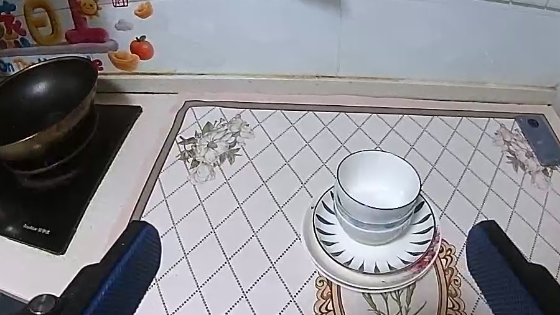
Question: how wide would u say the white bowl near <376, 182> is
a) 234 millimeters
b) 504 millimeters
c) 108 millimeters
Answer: c) 108 millimeters

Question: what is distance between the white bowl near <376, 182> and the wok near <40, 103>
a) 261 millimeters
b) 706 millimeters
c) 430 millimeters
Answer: b) 706 millimeters

